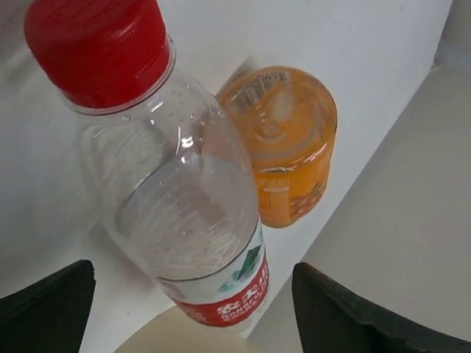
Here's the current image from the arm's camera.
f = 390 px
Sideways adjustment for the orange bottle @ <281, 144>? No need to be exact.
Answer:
Right 4 cm.
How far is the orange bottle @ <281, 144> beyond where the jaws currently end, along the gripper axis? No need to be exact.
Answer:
About 6 cm.
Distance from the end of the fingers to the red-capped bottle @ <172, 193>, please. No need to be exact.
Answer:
About 4 cm.
